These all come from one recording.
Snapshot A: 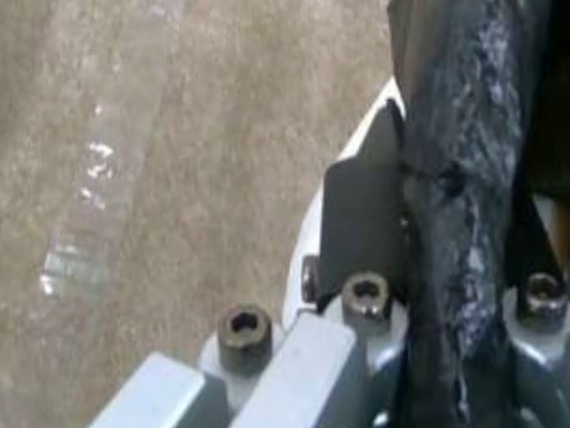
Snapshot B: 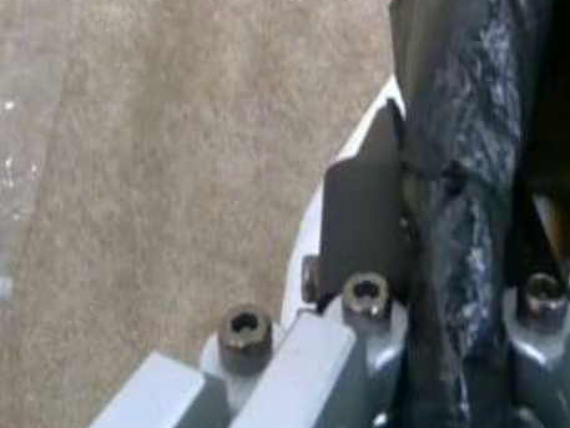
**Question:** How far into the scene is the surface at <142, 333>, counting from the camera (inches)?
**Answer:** 18.5

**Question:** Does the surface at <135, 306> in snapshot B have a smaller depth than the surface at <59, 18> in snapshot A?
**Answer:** Yes.

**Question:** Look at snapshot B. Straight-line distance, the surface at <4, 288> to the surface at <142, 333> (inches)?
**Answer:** 3.9

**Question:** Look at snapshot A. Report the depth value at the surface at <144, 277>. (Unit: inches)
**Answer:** 19.5

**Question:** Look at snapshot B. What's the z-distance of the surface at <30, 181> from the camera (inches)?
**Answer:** 19.1

